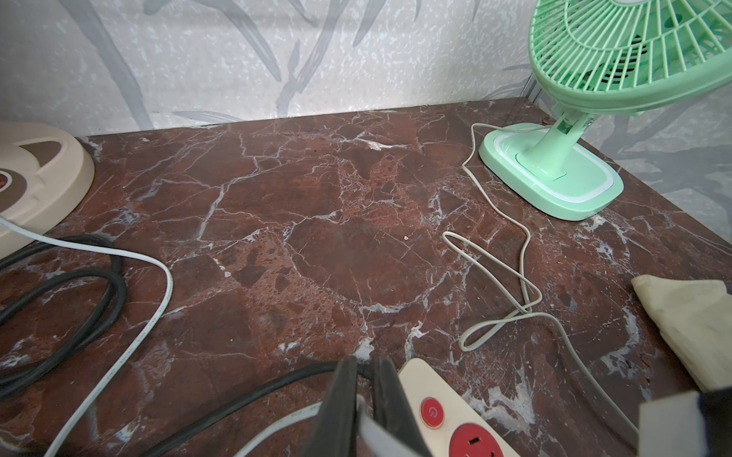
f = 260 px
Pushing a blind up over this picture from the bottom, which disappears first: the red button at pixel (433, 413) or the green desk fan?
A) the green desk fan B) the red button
B

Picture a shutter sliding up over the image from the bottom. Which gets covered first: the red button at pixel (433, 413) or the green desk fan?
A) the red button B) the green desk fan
A

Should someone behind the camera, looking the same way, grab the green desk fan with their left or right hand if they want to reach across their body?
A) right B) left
B

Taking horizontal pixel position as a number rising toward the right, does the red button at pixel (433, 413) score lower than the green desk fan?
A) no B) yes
B

